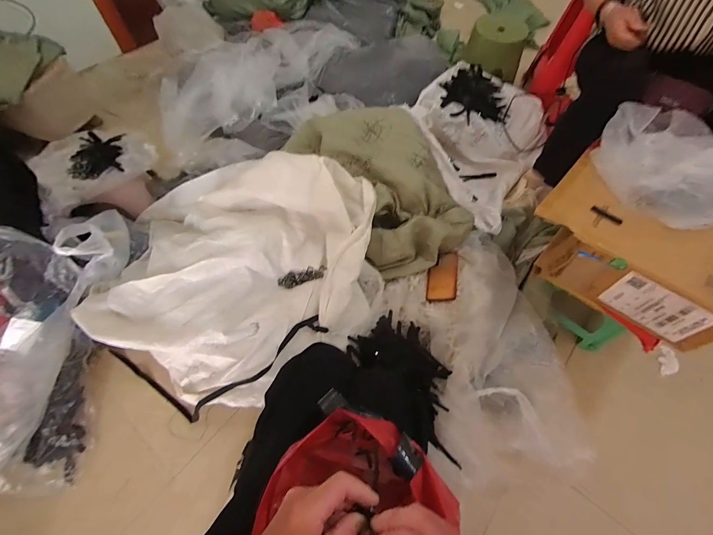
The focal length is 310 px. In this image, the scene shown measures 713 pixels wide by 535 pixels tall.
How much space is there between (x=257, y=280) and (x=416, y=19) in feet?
5.24

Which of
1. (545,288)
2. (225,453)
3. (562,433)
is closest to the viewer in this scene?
(562,433)

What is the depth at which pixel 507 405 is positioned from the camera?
2.500 ft

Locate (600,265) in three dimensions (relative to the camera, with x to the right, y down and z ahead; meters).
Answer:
(0.503, -0.005, 0.643)

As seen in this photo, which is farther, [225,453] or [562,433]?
[225,453]

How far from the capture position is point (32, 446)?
2.274 feet

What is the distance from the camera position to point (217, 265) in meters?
0.78

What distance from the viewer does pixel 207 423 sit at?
2.559 ft

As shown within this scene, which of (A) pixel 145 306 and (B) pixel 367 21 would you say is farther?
(B) pixel 367 21

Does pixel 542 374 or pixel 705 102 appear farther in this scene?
pixel 705 102

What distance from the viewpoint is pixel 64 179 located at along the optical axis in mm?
905

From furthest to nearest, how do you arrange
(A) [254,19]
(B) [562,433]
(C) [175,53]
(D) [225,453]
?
(A) [254,19]
(C) [175,53]
(D) [225,453]
(B) [562,433]

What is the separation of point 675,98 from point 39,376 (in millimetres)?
1775

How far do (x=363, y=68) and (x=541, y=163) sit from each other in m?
0.81

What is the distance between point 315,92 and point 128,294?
3.396 ft

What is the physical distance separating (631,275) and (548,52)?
1.22m

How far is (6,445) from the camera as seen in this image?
643 mm

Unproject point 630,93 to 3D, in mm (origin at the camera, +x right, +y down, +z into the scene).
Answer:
(721, -456, 817)

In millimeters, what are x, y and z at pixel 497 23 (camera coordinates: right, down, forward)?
(613, -1060, 1348)

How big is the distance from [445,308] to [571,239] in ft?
1.03

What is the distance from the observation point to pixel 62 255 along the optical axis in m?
0.72

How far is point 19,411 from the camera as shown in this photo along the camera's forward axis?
0.67 m

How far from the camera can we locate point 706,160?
0.63 metres
